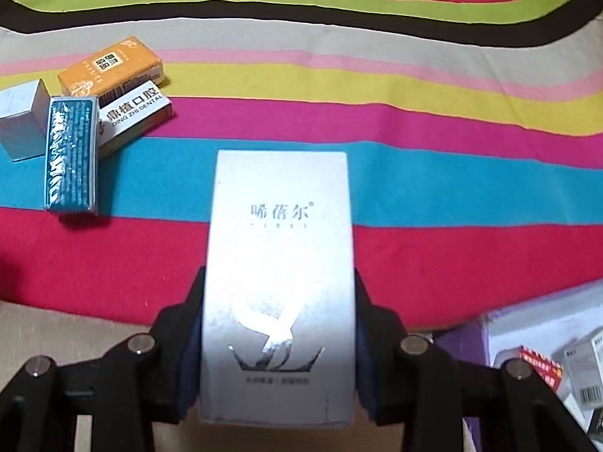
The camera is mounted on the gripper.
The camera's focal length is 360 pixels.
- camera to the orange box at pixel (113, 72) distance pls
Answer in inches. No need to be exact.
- 9 inches.
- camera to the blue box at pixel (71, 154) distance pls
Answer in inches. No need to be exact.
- 7 inches.
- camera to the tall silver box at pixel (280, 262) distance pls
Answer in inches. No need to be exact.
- 4 inches.
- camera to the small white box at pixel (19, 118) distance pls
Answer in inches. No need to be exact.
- 7 inches.
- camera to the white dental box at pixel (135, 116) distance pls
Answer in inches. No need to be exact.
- 9 inches.
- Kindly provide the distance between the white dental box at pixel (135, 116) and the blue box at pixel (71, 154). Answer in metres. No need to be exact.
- 0.06 metres.
